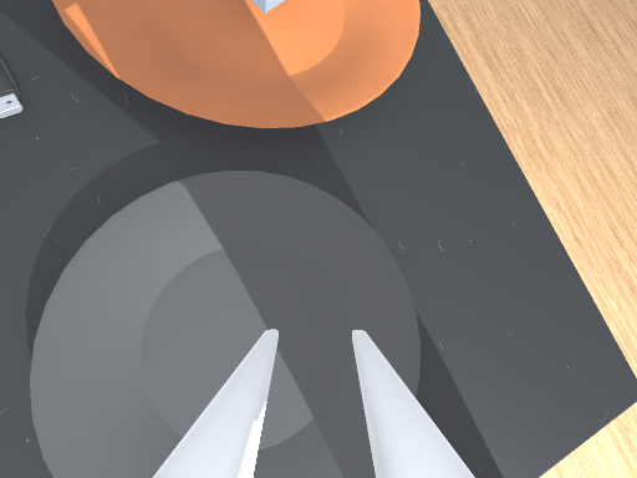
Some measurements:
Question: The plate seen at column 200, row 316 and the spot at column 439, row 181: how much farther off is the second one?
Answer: 0.06 metres

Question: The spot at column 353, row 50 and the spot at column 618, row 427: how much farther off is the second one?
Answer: 0.77 metres

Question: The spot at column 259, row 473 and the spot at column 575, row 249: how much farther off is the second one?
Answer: 0.98 metres

